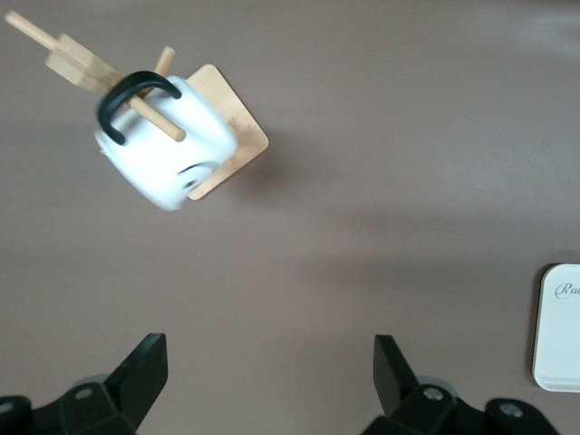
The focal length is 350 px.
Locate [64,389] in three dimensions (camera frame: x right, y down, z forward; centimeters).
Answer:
(-40.6, 29.9, 61.9)

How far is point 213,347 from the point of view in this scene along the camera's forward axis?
1.992 ft

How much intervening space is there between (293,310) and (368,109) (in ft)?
1.166

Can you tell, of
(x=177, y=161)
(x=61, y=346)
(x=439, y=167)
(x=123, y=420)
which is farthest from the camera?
(x=61, y=346)

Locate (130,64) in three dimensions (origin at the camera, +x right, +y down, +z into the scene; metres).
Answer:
(-0.263, -0.254, 0.566)

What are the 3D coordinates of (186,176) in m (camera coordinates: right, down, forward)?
(-0.089, -0.038, 0.293)

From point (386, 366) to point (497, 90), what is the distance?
23.00 inches

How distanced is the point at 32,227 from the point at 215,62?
41.7 cm

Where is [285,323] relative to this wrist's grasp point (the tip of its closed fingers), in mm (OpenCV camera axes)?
(-2, 112, 436)

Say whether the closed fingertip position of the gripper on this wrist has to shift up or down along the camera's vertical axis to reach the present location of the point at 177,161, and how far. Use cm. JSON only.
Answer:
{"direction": "up", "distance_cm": 11.0}

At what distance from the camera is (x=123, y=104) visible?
26.9cm

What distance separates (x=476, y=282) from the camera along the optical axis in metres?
0.588

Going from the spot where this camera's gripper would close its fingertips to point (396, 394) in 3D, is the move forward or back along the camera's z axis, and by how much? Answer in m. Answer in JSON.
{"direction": "back", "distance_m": 0.048}

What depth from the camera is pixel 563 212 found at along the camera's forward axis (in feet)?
1.885

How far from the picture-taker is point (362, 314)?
1.959 feet

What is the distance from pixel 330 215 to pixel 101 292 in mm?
415

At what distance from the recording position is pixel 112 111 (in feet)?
0.843

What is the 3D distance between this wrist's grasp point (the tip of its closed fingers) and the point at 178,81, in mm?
228

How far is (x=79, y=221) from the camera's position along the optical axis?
0.591 m

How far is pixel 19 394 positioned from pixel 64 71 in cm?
65.2

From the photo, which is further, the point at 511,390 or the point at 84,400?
the point at 511,390

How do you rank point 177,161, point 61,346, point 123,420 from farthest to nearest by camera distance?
1. point 61,346
2. point 177,161
3. point 123,420

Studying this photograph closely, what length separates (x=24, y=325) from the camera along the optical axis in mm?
609

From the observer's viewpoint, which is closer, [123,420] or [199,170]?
[123,420]

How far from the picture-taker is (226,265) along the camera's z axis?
59.3cm

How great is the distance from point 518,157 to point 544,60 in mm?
155
